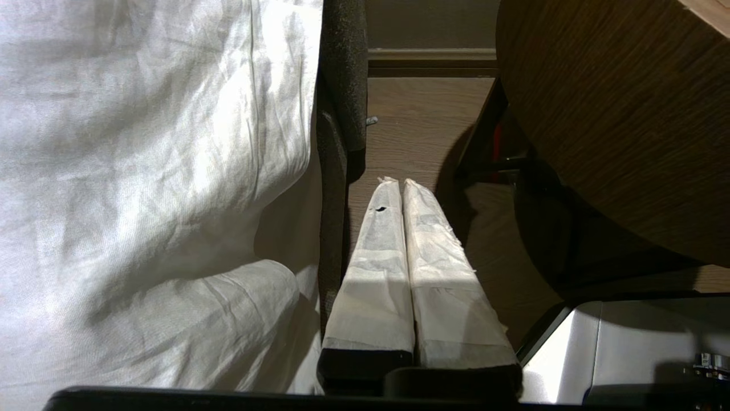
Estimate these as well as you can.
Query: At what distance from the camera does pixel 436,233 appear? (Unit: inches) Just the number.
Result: 4.1
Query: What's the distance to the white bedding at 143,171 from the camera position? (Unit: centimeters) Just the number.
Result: 13.7
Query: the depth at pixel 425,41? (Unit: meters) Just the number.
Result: 0.740
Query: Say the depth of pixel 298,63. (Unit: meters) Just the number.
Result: 0.192
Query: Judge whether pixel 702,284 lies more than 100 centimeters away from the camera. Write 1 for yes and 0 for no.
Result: 0
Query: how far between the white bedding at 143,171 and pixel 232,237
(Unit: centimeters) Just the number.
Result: 5.8
